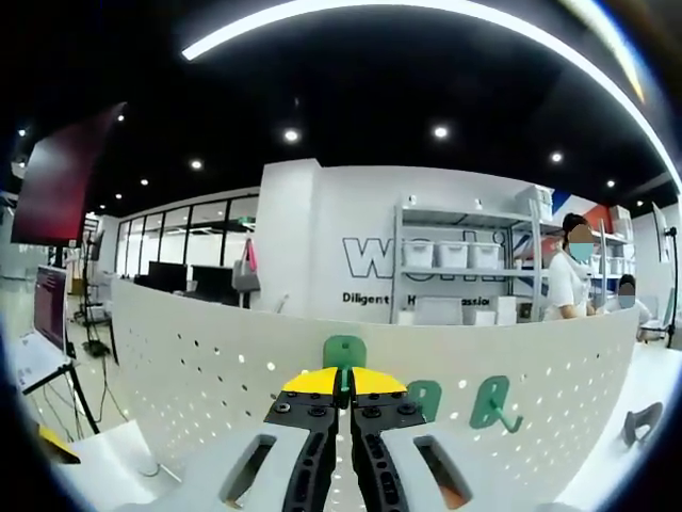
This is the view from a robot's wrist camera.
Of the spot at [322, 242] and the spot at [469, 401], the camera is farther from the spot at [322, 242].
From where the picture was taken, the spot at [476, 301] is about 7 ft away.
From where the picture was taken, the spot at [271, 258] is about 8 ft away.
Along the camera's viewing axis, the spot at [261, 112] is 7 ft out.
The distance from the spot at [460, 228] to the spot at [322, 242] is 5 ft.
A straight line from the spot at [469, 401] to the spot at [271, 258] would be 8 ft long.
